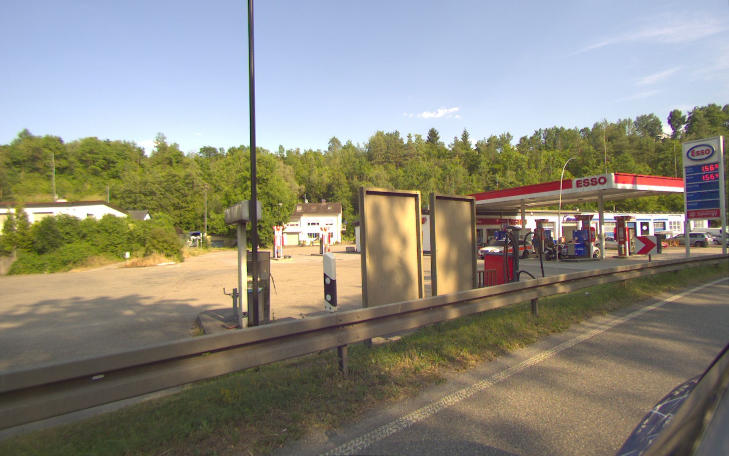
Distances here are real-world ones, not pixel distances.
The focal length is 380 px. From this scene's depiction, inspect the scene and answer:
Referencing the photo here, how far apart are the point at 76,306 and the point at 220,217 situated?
57306 millimetres

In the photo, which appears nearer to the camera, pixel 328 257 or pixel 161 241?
pixel 328 257

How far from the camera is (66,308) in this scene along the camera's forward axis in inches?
429

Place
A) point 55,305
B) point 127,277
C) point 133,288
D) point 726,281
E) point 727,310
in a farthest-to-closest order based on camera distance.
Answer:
point 127,277 > point 133,288 > point 55,305 > point 726,281 > point 727,310

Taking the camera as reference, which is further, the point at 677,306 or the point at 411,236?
the point at 677,306

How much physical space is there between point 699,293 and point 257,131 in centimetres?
1011

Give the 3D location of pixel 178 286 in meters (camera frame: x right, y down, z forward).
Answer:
(-7.39, 2.47, 15.39)

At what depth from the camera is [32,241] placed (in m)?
37.3

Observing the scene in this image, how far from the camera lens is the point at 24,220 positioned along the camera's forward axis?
36.9 metres

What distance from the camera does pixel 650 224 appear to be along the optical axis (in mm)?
58852

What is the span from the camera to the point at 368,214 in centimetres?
528

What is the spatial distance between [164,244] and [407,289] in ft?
96.3

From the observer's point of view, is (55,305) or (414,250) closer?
(414,250)

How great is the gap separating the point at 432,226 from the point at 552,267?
18219 millimetres

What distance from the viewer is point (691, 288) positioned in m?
9.04

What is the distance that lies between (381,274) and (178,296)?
32.6 ft

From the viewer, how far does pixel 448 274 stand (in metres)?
6.54

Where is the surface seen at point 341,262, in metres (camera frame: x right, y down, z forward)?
(-0.18, 0.35, 3.56)

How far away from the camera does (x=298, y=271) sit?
21.4m

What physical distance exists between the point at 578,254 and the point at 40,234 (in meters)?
46.6

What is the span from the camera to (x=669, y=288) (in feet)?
29.3

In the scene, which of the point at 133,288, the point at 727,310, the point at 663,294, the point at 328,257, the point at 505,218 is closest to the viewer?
the point at 328,257

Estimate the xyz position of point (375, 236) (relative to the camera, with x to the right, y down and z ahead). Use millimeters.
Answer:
(225, 177, 5392)
